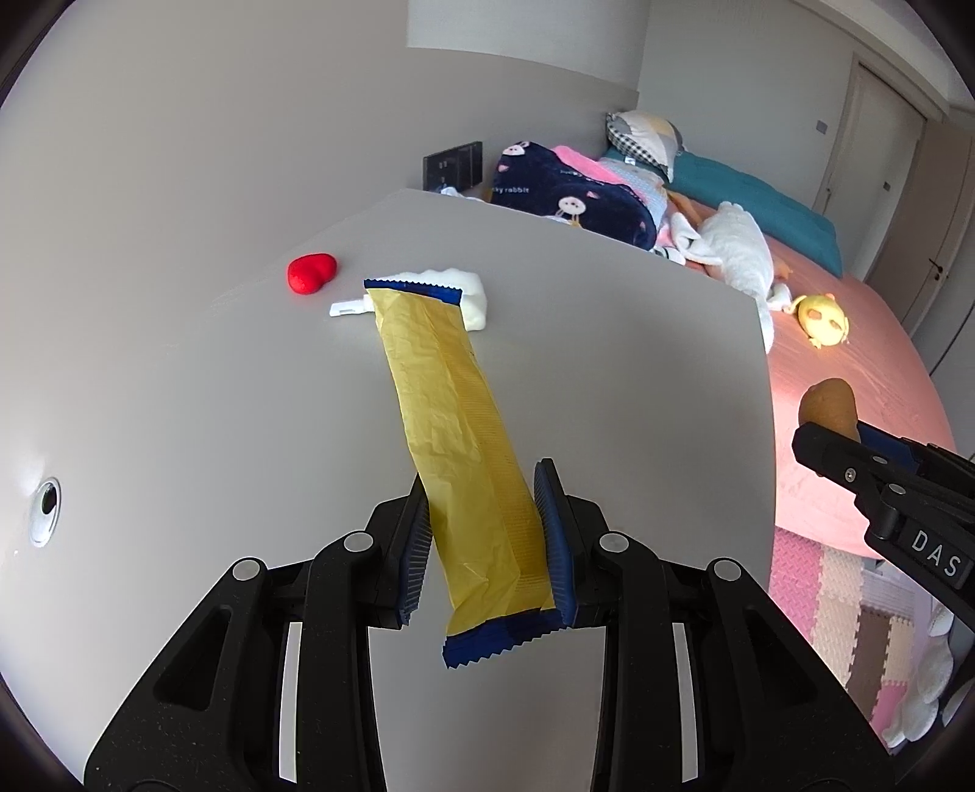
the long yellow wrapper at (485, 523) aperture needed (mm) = 29
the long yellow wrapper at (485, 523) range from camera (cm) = 9
